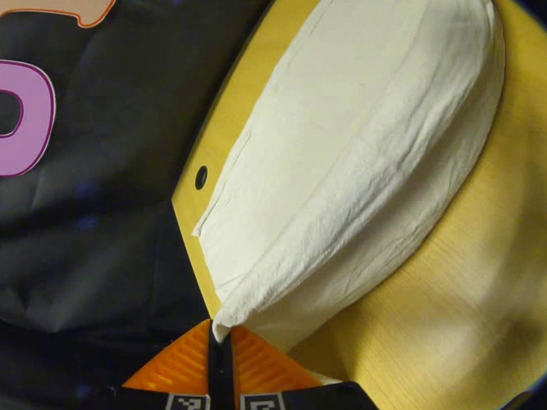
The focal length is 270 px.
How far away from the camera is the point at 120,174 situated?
1.598 feet

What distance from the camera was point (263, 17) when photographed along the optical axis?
0.477 meters

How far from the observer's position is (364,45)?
236mm

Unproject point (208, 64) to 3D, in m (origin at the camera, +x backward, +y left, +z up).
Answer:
(-0.487, 0.126, 0.353)

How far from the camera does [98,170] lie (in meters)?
0.449

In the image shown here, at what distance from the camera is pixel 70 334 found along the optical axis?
1.467 feet

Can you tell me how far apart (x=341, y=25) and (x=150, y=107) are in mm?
400

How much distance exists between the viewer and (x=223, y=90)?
528mm

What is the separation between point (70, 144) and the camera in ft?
1.253

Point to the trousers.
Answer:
(356, 134)

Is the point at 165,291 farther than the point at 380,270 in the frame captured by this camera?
Yes

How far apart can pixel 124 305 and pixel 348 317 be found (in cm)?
62.8

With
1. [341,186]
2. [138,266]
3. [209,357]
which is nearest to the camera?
[209,357]

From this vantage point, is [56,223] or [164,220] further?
[164,220]

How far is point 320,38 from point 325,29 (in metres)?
0.022

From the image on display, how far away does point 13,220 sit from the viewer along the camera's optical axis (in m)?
0.344

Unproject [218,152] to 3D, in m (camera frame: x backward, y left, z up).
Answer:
(-0.477, 0.101, 0.112)

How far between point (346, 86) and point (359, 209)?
0.641ft

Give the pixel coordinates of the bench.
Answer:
(512,256)
